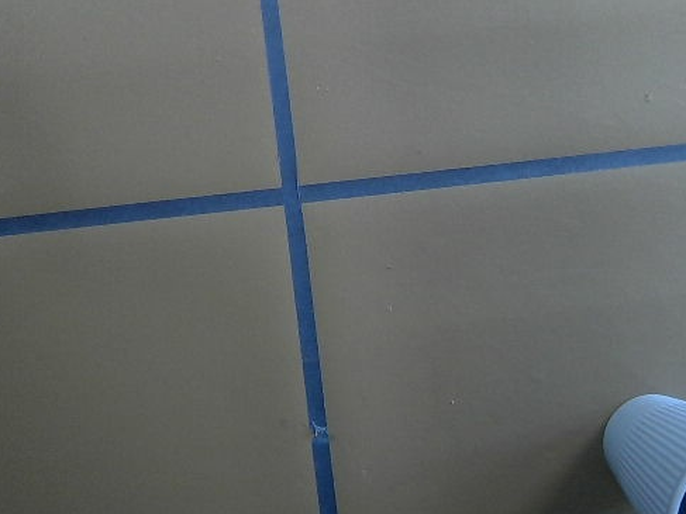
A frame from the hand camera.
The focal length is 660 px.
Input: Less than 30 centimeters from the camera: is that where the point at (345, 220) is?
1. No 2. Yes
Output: 1
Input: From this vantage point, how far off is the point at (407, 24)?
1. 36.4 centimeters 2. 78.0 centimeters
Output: 1
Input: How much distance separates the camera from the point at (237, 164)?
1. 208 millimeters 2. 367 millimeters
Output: 2
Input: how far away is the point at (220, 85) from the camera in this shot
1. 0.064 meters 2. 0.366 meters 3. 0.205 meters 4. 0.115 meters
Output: 2
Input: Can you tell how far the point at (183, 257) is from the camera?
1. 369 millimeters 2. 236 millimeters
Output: 1
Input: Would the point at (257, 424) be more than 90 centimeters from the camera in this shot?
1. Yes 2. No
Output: 2
